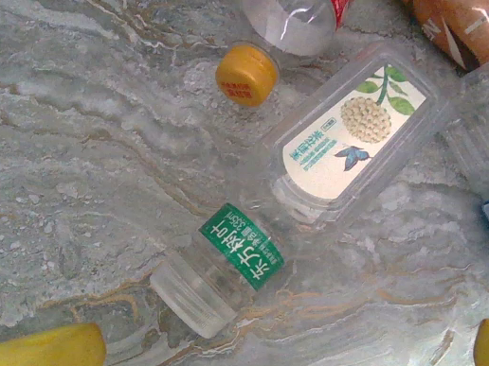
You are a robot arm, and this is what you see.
Question: Suppose the orange-brown bottle at <458, 8> slid a tiny bit right within the picture. Would its on-screen distance from the flat white-labelled bottle at <354, 136> grow?
Answer: yes

Question: If we want the orange-brown bottle at <458, 8> and the flat white-labelled bottle at <354, 136> less likely to touch, which way should the flat white-labelled bottle at <354, 136> be nudged sideways in the picture, left or right?
Answer: left

